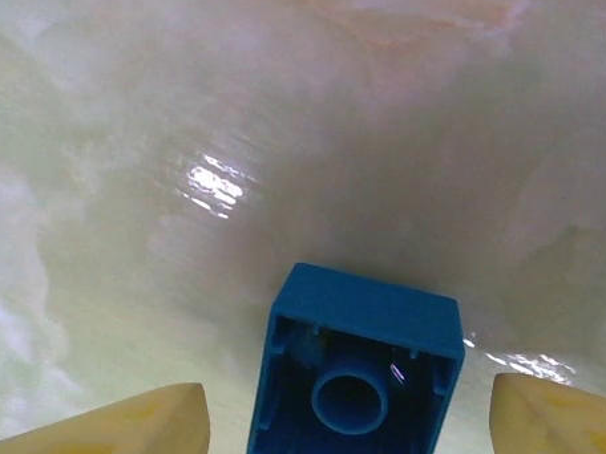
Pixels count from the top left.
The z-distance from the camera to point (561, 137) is 8.8 cm.
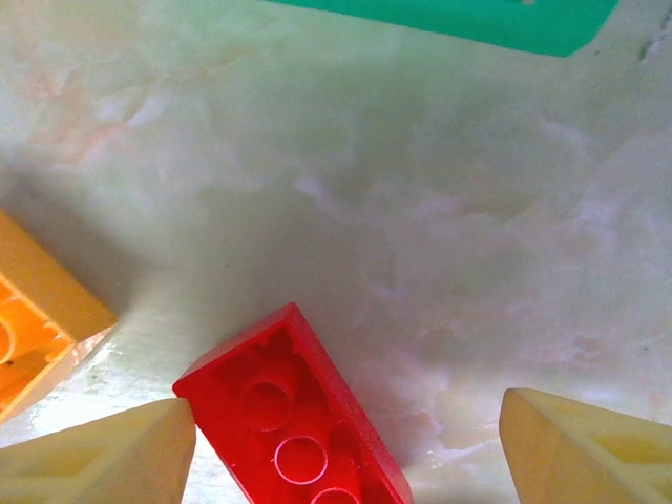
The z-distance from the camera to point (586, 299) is 11.7 cm.
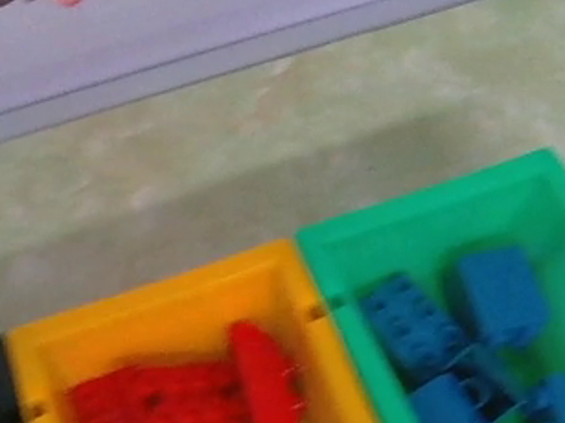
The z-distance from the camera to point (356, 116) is 42.8 cm.
